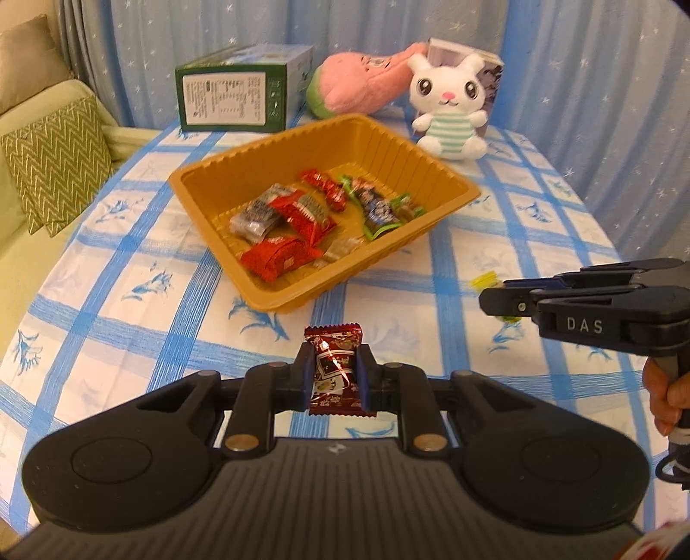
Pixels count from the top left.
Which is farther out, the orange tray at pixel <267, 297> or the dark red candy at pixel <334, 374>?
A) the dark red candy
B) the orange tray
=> B
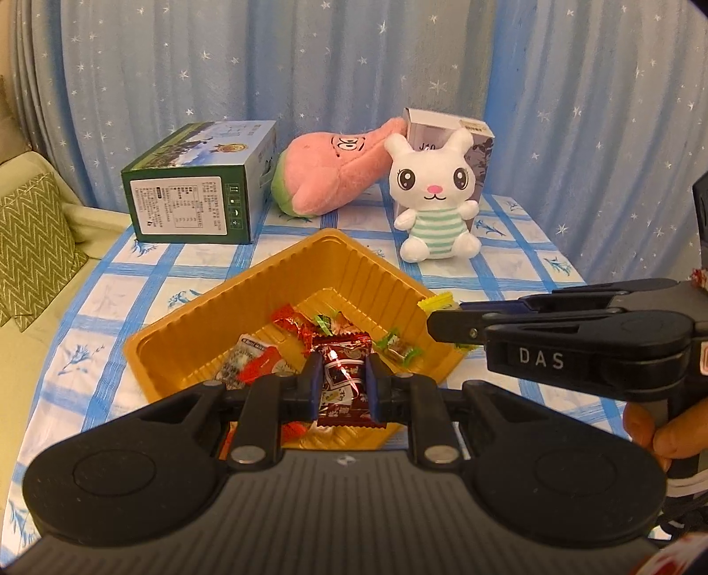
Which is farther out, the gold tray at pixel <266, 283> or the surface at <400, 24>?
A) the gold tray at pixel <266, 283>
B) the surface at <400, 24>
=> B
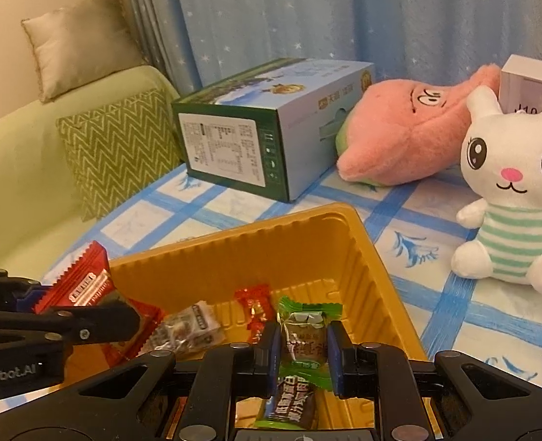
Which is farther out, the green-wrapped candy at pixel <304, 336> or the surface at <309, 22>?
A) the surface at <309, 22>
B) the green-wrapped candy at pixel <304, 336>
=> A
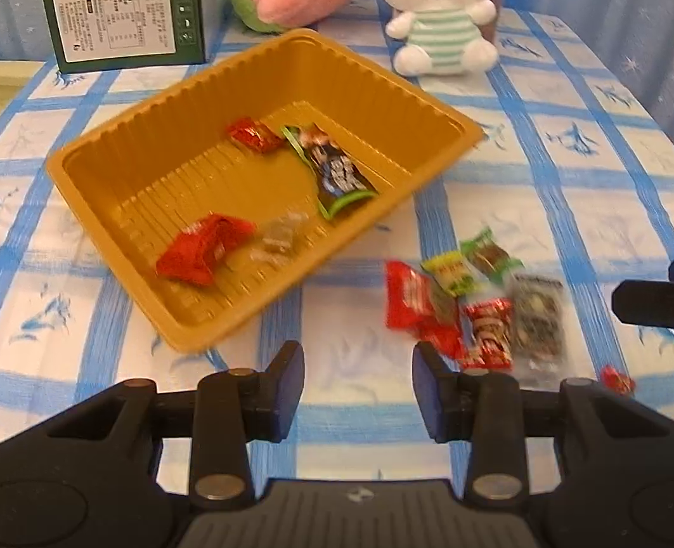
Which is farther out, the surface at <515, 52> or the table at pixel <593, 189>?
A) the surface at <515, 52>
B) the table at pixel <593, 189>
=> A
